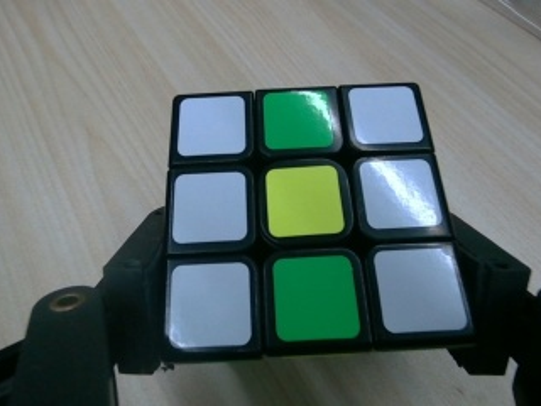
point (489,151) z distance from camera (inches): 5.5
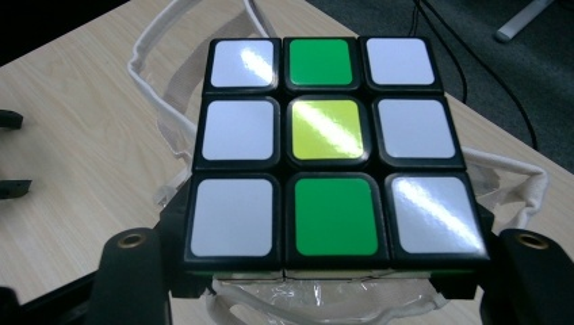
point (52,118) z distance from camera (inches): 14.4
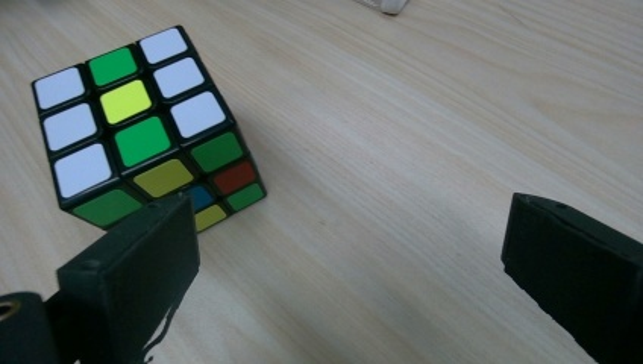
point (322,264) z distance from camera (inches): 5.4
